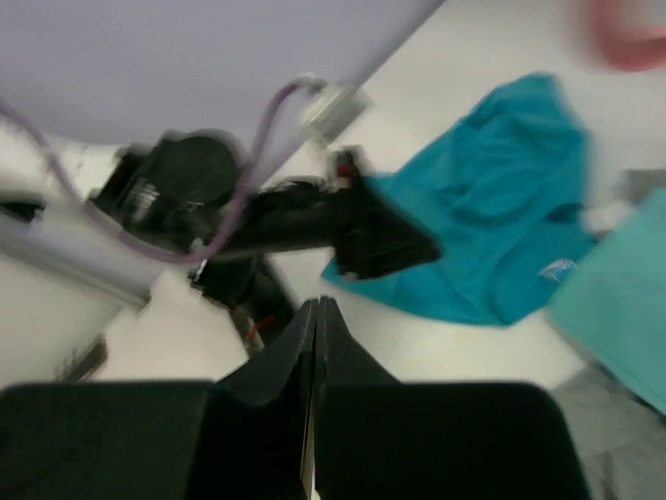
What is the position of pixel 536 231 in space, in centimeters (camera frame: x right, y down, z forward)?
(21.4, -2.3, 43.4)

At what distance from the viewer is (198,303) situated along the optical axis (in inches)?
29.36

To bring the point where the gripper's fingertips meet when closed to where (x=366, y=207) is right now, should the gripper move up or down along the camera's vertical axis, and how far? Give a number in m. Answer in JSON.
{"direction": "up", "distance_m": 0.053}

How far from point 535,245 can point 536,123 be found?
143mm

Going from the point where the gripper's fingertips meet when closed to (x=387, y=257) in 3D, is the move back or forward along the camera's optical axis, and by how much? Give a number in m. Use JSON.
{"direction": "forward", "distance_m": 0.185}

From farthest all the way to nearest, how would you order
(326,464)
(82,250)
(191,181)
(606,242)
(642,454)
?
(82,250)
(606,242)
(642,454)
(191,181)
(326,464)

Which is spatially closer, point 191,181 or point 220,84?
point 191,181

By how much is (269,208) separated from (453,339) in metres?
0.264

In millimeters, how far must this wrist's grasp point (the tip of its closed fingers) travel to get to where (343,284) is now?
421

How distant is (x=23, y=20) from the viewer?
0.541 m

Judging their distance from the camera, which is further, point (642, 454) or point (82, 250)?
point (82, 250)

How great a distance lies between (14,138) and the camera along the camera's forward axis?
0.366 meters

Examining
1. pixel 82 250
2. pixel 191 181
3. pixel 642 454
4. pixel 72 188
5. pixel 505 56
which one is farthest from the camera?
pixel 82 250

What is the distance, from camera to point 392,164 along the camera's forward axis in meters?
0.631

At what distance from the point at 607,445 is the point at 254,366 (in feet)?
1.129

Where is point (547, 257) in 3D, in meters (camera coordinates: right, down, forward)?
(0.218, 0.005, 0.418)

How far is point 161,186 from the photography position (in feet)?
0.855

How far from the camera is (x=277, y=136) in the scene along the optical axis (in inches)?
31.54

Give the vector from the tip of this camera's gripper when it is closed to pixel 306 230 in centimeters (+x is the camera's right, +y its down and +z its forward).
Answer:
(-1.6, -3.6, 16.0)

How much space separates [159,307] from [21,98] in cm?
41.2

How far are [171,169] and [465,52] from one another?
0.575 m

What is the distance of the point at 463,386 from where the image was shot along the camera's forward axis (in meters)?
0.034

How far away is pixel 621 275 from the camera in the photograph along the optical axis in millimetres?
362

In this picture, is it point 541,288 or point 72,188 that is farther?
point 541,288

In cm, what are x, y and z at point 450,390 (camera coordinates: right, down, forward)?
(0.9, 1.1, 3.4)

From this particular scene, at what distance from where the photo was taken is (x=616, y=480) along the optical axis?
12.08 inches

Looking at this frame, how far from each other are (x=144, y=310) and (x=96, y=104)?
40.2 cm
